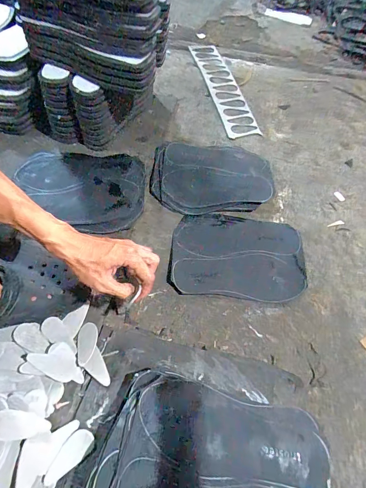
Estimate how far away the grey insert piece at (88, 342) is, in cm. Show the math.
Edges: (89, 322), (83, 367)
Actual size ≈ 7.2 cm
Size in pixels = √((89 - 83)² + (367 - 322)²) = 45 px
Focal length ≈ 310 px
Distance from the camera = focal length · actual size / size in pixels = 310 · 7.2 / 45 = 49.6 cm
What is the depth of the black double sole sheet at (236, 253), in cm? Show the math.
Edges: (169, 253), (305, 267)
Actual size ≈ 27.6 cm
Size in pixels = √((305 - 169)² + (267 - 253)²) = 137 px
Distance from the camera = focal length · actual size / size in pixels = 310 · 27.6 / 137 = 62.5 cm
